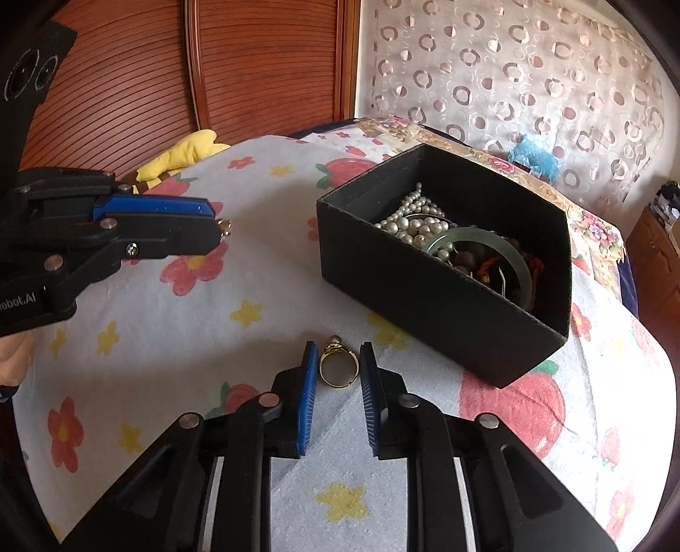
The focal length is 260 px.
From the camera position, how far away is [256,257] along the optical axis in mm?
175

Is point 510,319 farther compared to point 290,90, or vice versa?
point 290,90

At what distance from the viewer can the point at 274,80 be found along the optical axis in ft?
2.40

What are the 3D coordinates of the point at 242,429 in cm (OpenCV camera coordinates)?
(-2.8, 4.2, 6.4)

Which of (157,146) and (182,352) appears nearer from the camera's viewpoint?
(182,352)

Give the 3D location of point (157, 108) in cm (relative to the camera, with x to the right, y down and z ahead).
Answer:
(-53.8, -52.7, 49.5)

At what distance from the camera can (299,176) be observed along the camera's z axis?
250mm

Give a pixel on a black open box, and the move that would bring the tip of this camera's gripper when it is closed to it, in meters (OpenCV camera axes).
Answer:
(429, 293), offset (0.038, -0.033, -0.022)

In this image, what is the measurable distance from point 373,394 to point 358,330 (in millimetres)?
57

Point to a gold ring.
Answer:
(338, 366)

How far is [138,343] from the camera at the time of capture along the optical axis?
0.13m

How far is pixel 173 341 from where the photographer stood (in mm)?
131

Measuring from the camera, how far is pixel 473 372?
4.74 inches

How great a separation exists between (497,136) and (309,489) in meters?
2.08

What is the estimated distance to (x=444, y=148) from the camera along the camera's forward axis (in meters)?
1.03

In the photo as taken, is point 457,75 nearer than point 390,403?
No

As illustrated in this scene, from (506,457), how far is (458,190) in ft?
0.61

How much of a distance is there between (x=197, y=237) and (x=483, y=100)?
2028 mm

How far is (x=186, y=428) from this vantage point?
61 mm
